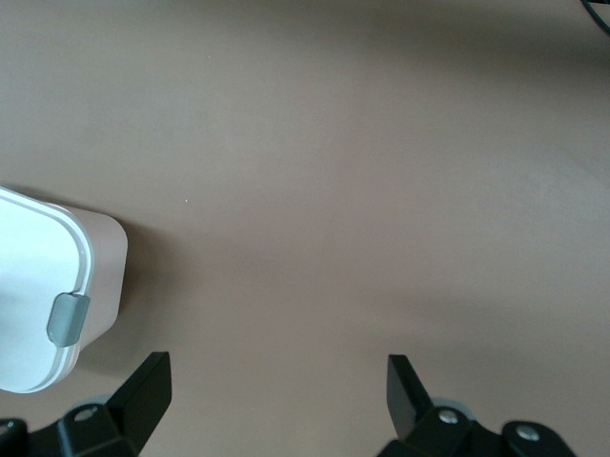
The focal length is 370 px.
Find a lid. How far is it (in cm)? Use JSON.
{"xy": [45, 245], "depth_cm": 43.4}
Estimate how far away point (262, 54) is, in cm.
54.5
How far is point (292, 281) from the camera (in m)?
0.571
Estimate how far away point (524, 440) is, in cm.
9.3
